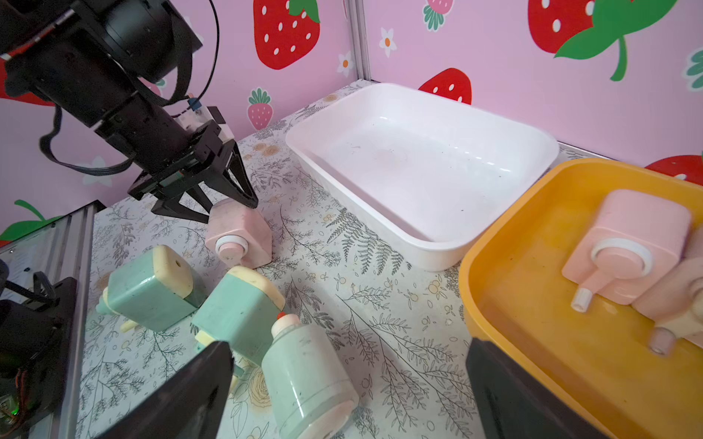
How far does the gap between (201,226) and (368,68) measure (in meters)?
0.609

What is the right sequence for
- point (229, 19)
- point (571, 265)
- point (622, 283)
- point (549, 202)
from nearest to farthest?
point (622, 283)
point (571, 265)
point (549, 202)
point (229, 19)

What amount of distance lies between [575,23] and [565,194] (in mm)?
246

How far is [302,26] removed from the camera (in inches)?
23.69

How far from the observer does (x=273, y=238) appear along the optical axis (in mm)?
383

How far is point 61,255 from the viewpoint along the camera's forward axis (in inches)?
17.15

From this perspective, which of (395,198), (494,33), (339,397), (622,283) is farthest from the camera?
(494,33)

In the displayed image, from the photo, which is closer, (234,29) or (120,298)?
(120,298)

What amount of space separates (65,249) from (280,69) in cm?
55.6

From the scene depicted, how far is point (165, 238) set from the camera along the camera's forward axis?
0.424 metres

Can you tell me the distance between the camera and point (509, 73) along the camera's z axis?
0.452m

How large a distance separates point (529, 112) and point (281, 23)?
0.557 metres

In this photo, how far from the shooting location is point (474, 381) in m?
0.098

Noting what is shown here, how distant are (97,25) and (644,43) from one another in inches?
23.13

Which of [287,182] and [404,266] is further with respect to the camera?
[287,182]

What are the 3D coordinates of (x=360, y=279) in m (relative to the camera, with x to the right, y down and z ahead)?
(0.011, 0.069, 0.313)

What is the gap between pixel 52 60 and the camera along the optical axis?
0.187 metres

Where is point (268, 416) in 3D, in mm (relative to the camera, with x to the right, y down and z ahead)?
(-79, 174, 238)

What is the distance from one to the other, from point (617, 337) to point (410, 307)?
0.600ft

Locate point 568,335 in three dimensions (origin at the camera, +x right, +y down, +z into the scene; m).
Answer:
(0.203, 0.101, 0.238)

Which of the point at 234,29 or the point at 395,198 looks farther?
the point at 234,29

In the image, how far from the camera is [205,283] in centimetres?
35.0

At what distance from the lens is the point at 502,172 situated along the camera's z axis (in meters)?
0.386
